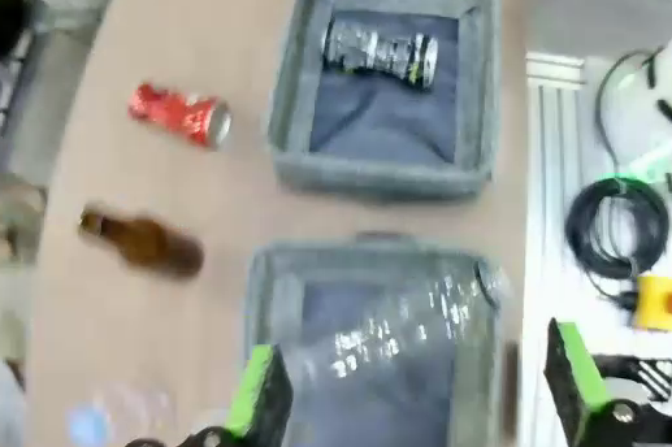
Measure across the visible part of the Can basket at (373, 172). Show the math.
Actual span ≈ 22.6 cm
Edges: (280, 67), (499, 78)
Span in the image = √((499 − 280)² + (78 − 67)²) = 219 px
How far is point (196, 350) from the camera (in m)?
0.47
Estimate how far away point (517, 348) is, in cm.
48.1
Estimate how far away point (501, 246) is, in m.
0.51
